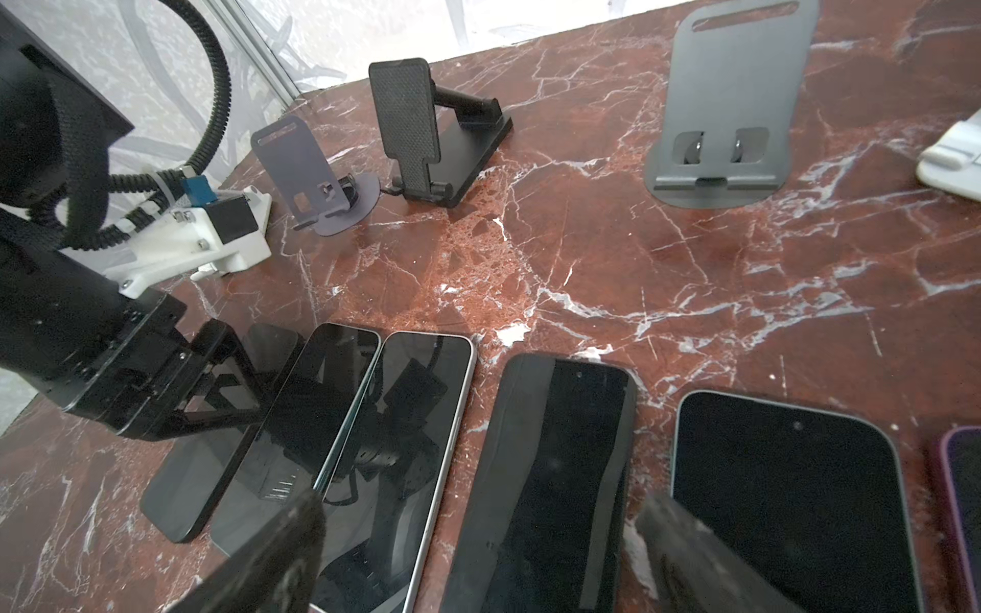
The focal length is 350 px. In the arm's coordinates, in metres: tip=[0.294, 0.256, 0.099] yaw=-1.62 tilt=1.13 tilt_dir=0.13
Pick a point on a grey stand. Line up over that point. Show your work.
Grey stand: at (728, 106)
Spot straight below the gripper: (541, 534)
Gap right in the image ≈ 0.133 m
Gap up in the image ≈ 0.172 m
Image right, in the arm's axes = (cos(yaw), sin(yaw)) = (cos(-1.62), sin(-1.62)) = (-0.049, -0.999)
Image up, in the arm's axes = (-sin(yaw), cos(yaw)) = (0.999, -0.049)
Move = gap right · image right + gap up · image up = 0.133 · (-0.049, -0.999) + 0.172 · (0.999, -0.049) = (0.165, -0.141) m
New position = tip + move = (0.294, 0.256) + (0.165, -0.141) = (0.459, 0.115) m
Distance to move = √(0.165² + (-0.141)²) = 0.217 m
Lined up already (within 0.02 m)? 0.217 ≥ 0.02, so no
